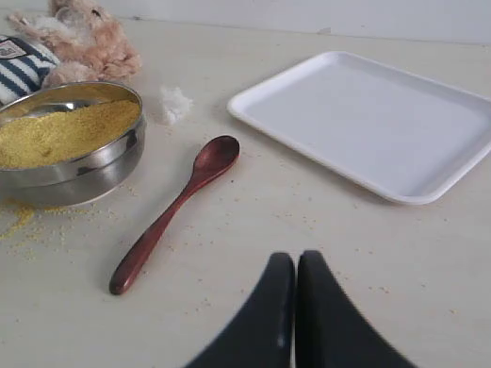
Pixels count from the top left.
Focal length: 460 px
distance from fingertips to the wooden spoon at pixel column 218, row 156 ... 0.33 metres
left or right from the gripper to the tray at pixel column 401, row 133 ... right
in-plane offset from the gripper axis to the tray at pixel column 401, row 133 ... right 0.11 metres and down 0.07 metres
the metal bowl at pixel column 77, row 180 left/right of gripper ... left
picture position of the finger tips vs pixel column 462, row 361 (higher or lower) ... higher
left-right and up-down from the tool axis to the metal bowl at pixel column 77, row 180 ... left 0.17 metres and down 0.07 metres
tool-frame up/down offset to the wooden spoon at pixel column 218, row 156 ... down 0.08 metres
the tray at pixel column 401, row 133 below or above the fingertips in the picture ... above
